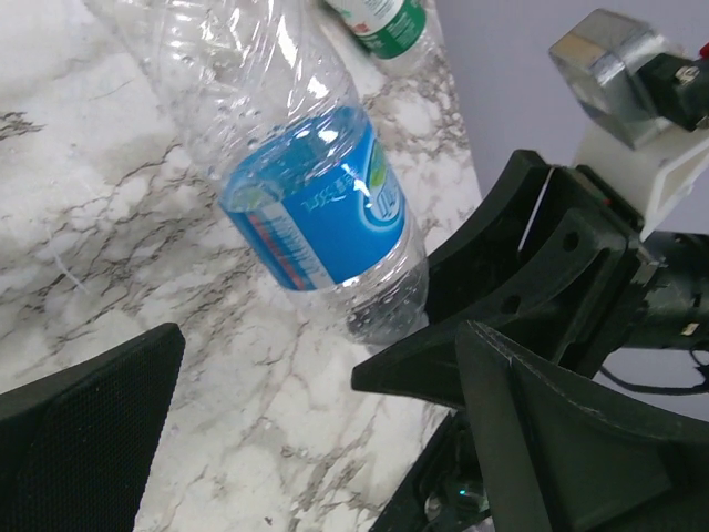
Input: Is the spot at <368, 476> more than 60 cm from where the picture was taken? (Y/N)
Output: N
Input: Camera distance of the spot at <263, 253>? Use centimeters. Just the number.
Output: 16.9
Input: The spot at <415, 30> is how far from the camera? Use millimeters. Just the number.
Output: 461
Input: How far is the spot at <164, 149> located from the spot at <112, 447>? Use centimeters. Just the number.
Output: 23.4
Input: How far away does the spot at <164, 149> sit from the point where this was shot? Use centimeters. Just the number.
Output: 29.7
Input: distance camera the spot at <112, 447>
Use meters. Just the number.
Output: 0.102
